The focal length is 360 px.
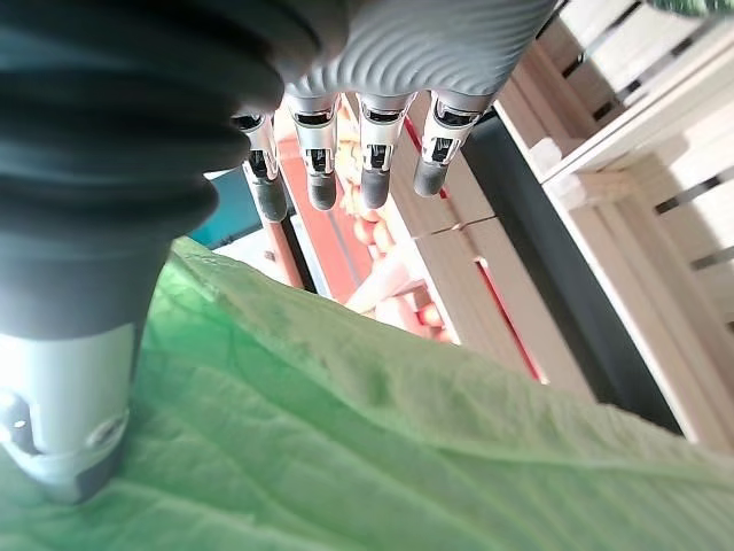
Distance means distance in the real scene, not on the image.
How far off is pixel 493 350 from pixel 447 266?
11.2cm

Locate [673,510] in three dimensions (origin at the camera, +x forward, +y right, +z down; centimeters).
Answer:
(12.2, 11.1, 7.4)

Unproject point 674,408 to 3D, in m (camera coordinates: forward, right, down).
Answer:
(0.396, 0.356, 0.125)

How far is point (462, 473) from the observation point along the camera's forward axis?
0.115 meters

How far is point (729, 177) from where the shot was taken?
1.336 ft

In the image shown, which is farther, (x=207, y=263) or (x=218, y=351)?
(x=207, y=263)

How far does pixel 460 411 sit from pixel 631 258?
45.1cm

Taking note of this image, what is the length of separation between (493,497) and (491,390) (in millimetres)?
42

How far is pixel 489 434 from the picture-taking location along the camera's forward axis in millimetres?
128

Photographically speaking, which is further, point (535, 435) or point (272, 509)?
point (535, 435)

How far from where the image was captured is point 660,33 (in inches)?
17.06

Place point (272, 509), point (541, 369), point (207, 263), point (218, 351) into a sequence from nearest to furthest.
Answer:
1. point (272, 509)
2. point (218, 351)
3. point (207, 263)
4. point (541, 369)

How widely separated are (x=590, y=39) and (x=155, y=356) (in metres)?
0.657

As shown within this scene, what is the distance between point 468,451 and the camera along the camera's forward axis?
121 millimetres

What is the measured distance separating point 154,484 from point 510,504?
101 mm

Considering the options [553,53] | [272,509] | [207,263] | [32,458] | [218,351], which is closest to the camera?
[32,458]

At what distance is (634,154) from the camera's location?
426mm

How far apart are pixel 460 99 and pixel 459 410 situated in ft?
0.340

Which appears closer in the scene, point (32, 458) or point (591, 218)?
point (32, 458)

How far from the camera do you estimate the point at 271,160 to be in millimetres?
127

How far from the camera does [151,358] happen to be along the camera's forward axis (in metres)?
0.115

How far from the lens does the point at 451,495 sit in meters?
0.109

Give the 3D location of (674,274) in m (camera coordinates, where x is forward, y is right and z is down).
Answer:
(0.462, 0.414, -0.024)
